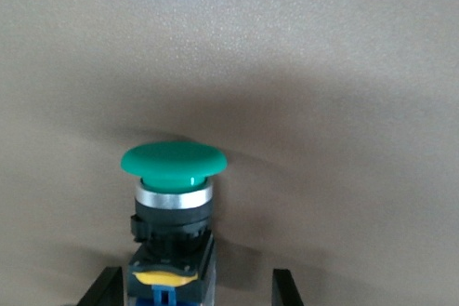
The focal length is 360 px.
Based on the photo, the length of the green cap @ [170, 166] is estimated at 3.5 centimeters.
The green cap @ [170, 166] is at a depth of 11.9 centimeters.
